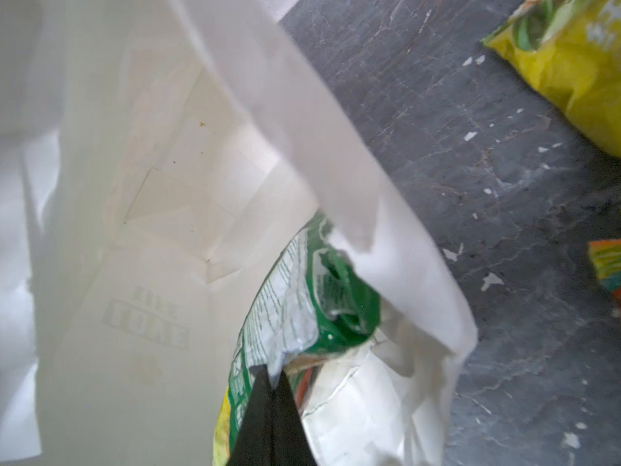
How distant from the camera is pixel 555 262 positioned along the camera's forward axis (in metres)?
0.159

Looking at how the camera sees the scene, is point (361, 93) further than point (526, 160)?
Yes

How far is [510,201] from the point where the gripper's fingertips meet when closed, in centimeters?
16.9

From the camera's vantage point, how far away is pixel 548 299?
15.8 cm

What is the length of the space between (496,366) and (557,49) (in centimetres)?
16.2

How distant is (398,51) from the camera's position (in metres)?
0.237

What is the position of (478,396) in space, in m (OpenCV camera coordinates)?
(0.094, 0.087, 0.164)

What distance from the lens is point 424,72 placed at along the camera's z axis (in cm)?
22.0

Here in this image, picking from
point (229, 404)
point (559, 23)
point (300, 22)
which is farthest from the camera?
point (300, 22)

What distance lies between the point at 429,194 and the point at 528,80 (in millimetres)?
77

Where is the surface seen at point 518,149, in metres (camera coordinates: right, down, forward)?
(0.123, -0.047, 0.177)

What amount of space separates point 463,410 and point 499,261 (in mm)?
84

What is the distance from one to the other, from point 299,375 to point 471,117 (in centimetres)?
19.5

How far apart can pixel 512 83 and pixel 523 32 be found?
2.8 centimetres

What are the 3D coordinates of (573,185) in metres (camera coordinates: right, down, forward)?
(0.138, -0.024, 0.161)

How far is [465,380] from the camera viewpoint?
168 mm

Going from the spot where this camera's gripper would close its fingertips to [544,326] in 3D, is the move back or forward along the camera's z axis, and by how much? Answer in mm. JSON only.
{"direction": "forward", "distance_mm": 63}

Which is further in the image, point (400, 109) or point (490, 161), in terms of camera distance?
point (400, 109)

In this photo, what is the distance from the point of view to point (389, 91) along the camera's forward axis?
0.233 m

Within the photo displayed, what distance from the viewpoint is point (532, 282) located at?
162 millimetres

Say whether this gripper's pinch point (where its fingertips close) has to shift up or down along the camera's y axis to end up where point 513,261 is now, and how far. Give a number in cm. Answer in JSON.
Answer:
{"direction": "up", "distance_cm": 3.5}

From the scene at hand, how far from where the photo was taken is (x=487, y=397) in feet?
0.532

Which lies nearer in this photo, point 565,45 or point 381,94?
point 565,45

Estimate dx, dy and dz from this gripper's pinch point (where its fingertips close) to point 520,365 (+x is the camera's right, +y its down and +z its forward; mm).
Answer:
(126, 16, 65)

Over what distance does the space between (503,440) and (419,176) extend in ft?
0.501

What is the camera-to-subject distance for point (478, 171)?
18.6 centimetres

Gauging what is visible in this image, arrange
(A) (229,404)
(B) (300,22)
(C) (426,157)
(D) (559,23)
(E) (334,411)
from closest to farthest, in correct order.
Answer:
(A) (229,404), (E) (334,411), (D) (559,23), (C) (426,157), (B) (300,22)
